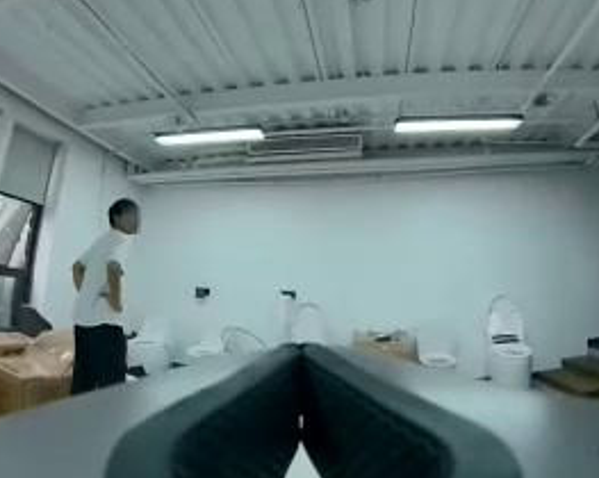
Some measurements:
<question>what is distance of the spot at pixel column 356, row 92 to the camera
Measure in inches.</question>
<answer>107.6in or so.</answer>
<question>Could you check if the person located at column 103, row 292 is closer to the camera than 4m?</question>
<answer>yes</answer>
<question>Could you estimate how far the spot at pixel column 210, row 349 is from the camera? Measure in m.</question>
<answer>About 3.972m.</answer>
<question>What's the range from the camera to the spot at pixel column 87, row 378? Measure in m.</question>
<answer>1.944m or so.</answer>
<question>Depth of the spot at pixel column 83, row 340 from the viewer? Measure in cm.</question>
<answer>Roughly 195.7cm.</answer>
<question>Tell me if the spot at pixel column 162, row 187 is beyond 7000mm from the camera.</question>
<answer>no</answer>
